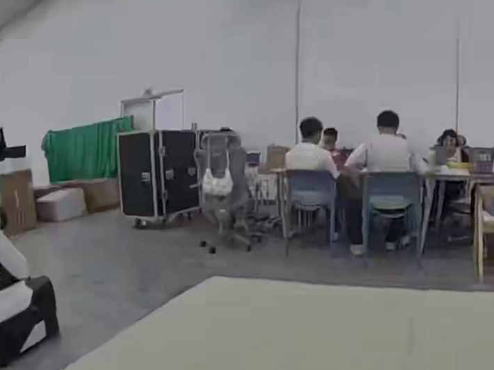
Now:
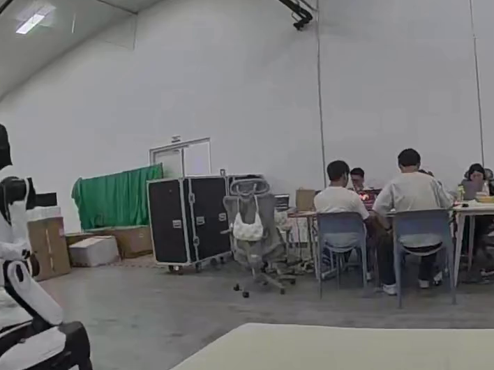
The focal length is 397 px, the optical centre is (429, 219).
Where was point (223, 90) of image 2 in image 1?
[200, 42]
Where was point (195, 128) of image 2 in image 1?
[168, 80]
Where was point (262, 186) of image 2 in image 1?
[233, 141]
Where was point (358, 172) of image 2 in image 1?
[332, 131]
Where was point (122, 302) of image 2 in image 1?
[88, 256]
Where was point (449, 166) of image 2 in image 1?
[422, 130]
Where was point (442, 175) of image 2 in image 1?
[415, 139]
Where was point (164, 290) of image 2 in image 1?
[131, 244]
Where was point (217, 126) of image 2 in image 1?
[191, 79]
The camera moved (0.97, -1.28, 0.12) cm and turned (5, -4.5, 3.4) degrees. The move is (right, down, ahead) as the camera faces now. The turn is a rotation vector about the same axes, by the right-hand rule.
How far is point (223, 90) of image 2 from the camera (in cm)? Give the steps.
In image 1: (200, 42)
Lens distortion: too large to triangulate
Depth ≈ 649.6 cm
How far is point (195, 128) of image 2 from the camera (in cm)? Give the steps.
In image 1: (168, 80)
Lens distortion: too large to triangulate
Depth ≈ 668.0 cm
